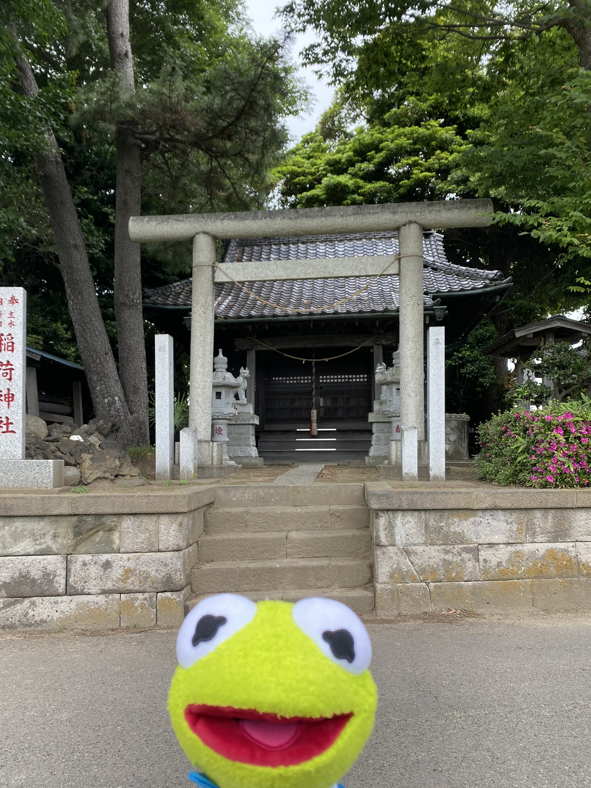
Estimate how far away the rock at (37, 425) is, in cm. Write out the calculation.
Edges: (25, 414), (43, 439)
True size ≈ 39.8 cm
Size in pixels = √((43 − 25)² + (439 − 414)²) = 31 px
Focal length ≈ 580 px
Depth = focal length × true size / size in pixels = 580 × 39.8 / 31 = 744.6 cm
